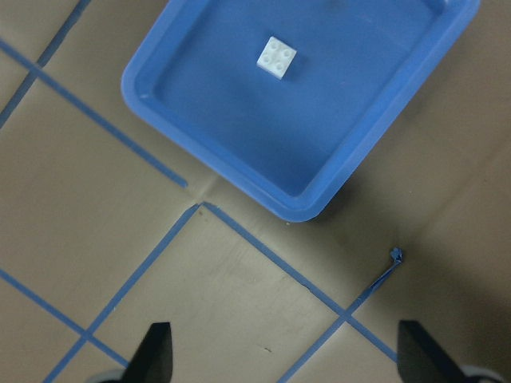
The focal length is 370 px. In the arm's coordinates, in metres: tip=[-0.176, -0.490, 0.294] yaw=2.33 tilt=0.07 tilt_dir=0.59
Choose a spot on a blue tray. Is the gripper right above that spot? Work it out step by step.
Blue tray: at (288, 139)
Spot straight below the gripper: (271, 204)
Error right in the image ≈ 0.021 m
Error up in the image ≈ 0.072 m
Image right, in the arm's axes = (cos(yaw), sin(yaw)) = (cos(2.33), sin(2.33)) = (-0.688, 0.725)
Image up, in the arm's axes = (-sin(yaw), cos(yaw)) = (-0.725, -0.688)
Move = error right * image right + error up * image up = 0.021 * (-0.688, 0.725) + 0.072 * (-0.725, -0.688) = (-0.067, -0.034) m
New position = tip + move = (-0.176, -0.490) + (-0.067, -0.034) = (-0.243, -0.524) m
Distance to move = sqrt((-0.067)^2 + (-0.034)^2) = 0.075 m
Lined up (within 0.02 m)? 0.075 >= 0.02, so no
